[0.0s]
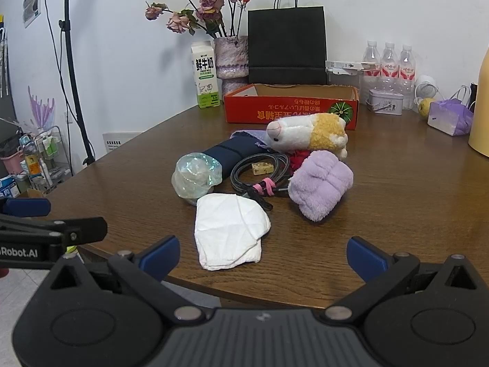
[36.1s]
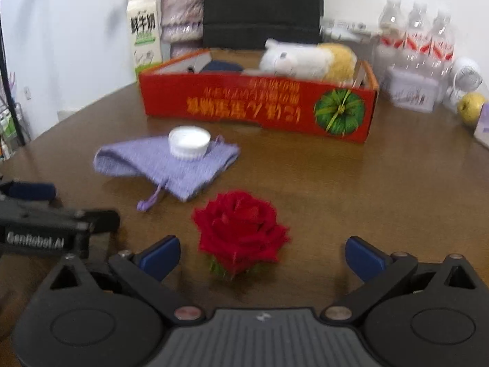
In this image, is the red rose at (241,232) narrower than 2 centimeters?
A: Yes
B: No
B

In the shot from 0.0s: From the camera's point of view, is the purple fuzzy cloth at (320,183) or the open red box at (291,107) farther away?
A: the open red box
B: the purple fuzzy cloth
A

